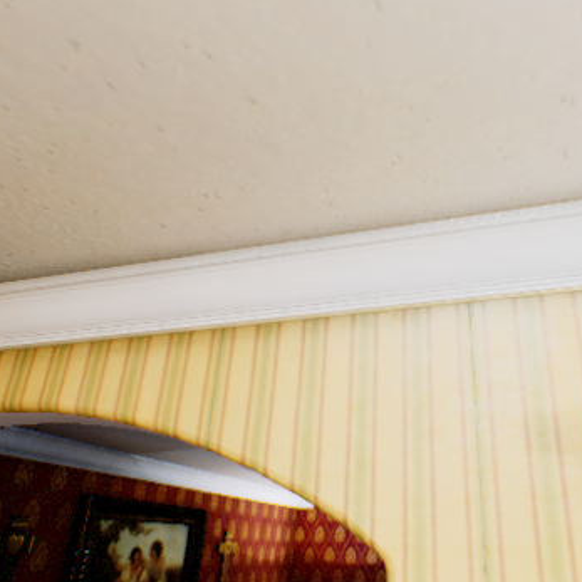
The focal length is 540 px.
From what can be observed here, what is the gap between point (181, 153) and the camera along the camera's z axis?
1387 mm

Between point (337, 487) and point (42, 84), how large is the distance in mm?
1167

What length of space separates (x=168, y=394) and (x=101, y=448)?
407 cm

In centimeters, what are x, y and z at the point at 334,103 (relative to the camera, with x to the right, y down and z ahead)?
(10, -40, 117)

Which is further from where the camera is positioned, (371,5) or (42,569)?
(42,569)

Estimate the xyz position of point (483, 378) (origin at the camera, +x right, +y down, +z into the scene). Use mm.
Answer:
(530, 238, 1387)

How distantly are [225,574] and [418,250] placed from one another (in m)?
6.85

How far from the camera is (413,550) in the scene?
1286mm

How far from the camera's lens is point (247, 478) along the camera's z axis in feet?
24.6

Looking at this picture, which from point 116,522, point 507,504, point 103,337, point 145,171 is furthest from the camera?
point 116,522

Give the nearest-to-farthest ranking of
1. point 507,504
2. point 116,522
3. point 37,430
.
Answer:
point 507,504 < point 37,430 < point 116,522

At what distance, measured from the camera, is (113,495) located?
18.7 feet

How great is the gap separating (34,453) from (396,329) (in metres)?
4.32

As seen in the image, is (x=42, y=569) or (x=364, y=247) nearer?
(x=364, y=247)

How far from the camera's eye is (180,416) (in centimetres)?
176

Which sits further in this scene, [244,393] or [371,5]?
[244,393]

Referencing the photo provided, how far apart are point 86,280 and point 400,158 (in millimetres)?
1234

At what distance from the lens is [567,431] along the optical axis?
1238 mm

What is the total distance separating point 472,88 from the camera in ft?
3.53

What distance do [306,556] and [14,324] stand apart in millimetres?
8041

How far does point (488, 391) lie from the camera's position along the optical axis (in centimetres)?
137

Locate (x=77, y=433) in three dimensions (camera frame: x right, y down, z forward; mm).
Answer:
(-1738, 1214, 4914)

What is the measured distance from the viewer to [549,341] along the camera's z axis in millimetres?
1351
